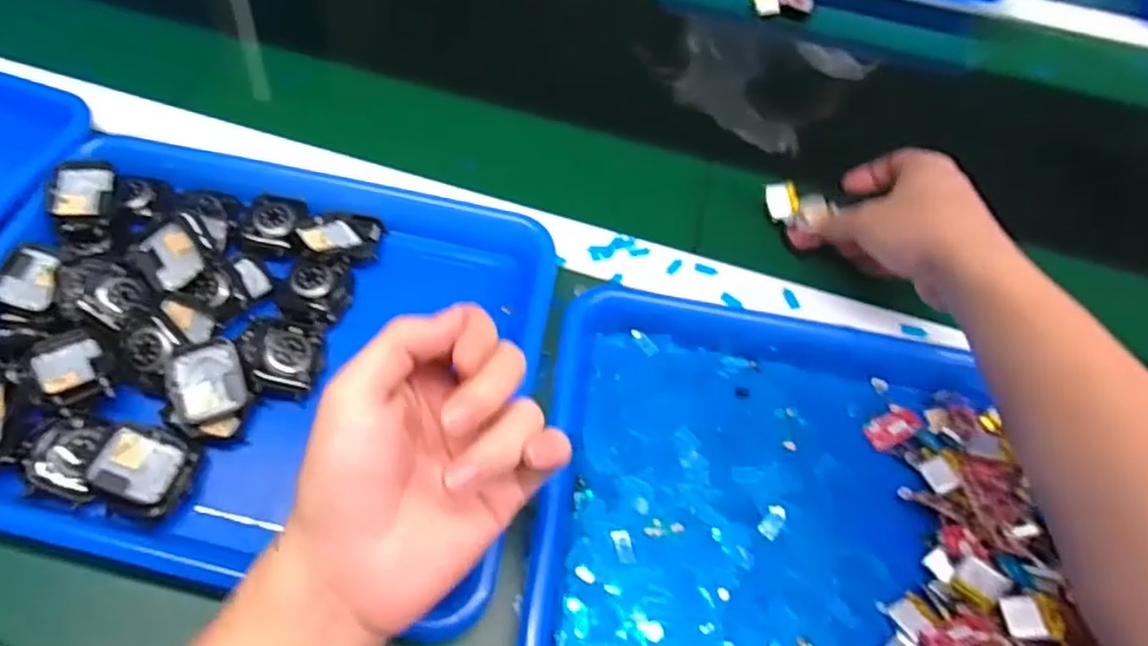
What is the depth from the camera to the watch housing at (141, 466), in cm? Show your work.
Opposite edges: (98, 450), (186, 494)
Real size parallel to the image plane: about 5.1 cm
Size in the image = sqrt((186 - 98)^2 + (494 - 450)^2) = 98 px
Focal length: about 700 px
Distance from the camera = focal length * real size / size in the image = 700 * 5.1 / 98 = 36.4 cm
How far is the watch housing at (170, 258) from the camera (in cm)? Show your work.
Opposite edges: (143, 277), (202, 229)
Real size parallel to the image plane: about 4.6 cm
Size in the image = sqrt((202 - 143)^2 + (277 - 229)^2) = 76 px
Distance from the camera = focal length * real size / size in the image = 700 * 4.6 / 76 = 42.4 cm
